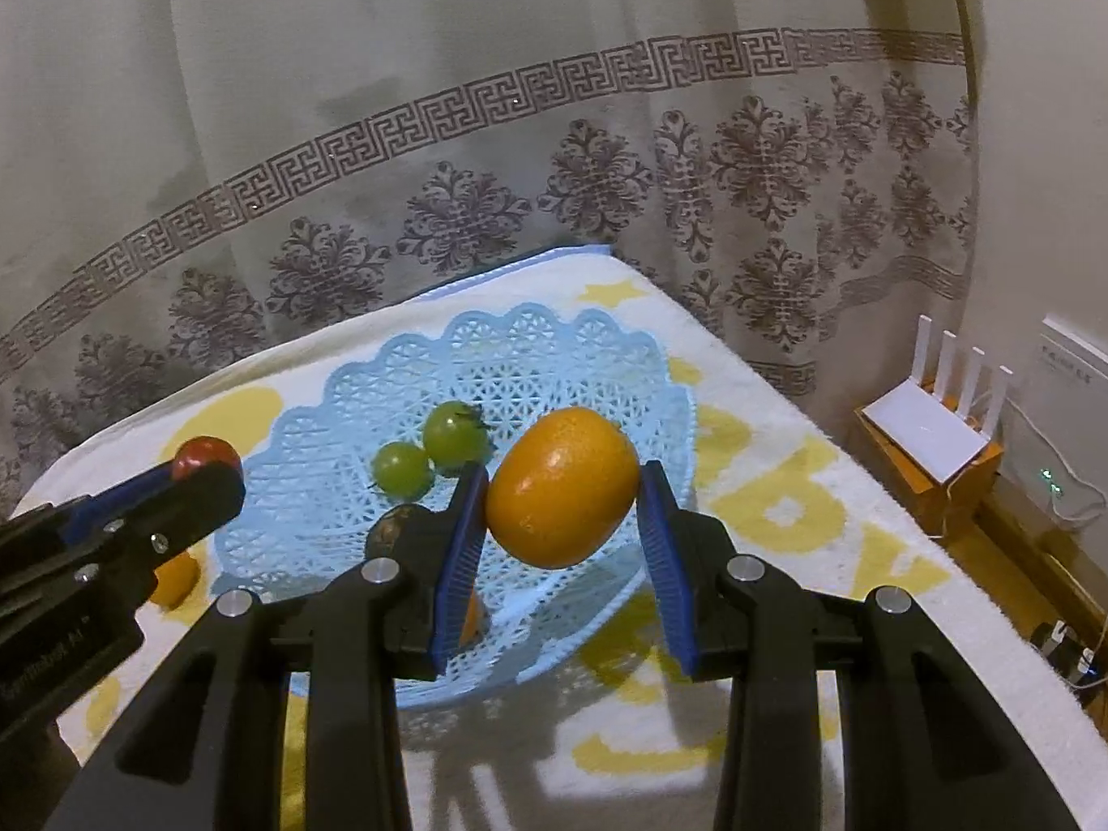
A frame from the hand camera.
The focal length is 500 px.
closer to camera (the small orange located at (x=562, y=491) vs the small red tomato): The small orange
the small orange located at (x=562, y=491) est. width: 3.0 centimetres
